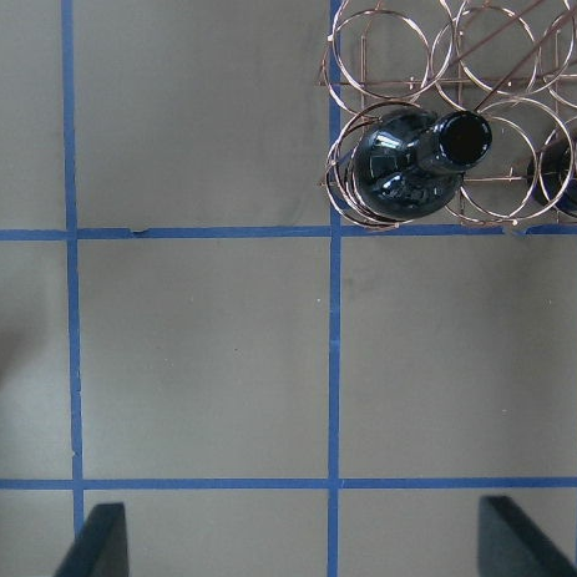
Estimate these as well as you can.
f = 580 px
finger alignment to the bottle at pixel x=411, y=161	right: 7.8 cm / up: 12.2 cm
remaining gripper advance to the bottle at pixel x=411, y=161	18.6 cm
